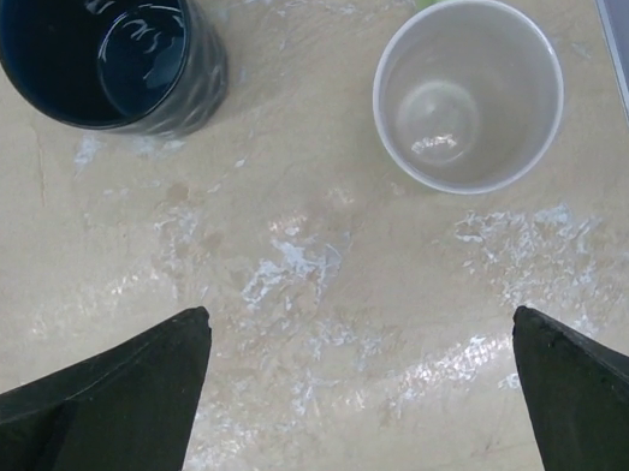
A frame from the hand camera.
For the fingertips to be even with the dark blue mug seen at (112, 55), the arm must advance 215mm.
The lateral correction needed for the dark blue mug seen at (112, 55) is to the left.
